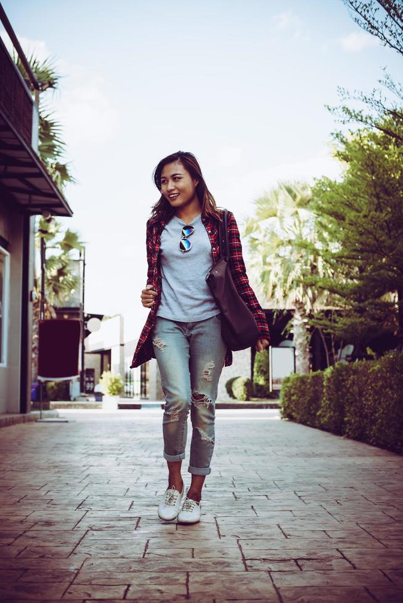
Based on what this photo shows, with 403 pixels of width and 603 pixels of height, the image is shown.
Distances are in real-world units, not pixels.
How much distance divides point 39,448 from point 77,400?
805 inches

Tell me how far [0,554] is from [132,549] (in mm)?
533

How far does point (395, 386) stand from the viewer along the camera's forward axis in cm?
711

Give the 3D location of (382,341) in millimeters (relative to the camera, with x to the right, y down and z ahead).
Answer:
(4938, 1098, 19797)

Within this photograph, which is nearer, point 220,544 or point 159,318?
point 220,544

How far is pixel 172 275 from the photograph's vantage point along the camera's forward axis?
3.74 metres

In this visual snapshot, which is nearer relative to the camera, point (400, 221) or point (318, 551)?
point (318, 551)

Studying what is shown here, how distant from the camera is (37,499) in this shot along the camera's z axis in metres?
4.27

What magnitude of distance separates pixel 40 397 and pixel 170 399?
32.3 feet

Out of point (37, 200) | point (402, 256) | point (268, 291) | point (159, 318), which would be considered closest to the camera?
point (159, 318)

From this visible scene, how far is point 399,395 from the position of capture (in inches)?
274

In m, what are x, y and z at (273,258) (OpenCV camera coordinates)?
(2.17, -1.29, 21.97)

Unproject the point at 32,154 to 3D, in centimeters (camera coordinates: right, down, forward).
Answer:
(-218, -190, 937)

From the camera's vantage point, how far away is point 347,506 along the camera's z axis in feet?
13.5

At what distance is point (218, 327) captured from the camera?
145 inches

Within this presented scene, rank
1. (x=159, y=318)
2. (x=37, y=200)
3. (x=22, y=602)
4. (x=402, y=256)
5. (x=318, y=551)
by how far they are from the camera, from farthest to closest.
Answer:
(x=37, y=200) → (x=402, y=256) → (x=159, y=318) → (x=318, y=551) → (x=22, y=602)

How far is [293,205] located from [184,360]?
1888 cm

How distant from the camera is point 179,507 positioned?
12.1ft

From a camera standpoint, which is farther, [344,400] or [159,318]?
[344,400]

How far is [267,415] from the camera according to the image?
58.4ft

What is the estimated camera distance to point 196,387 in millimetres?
3697

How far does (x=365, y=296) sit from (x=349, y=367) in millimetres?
1023

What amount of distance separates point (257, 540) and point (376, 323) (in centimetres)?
747
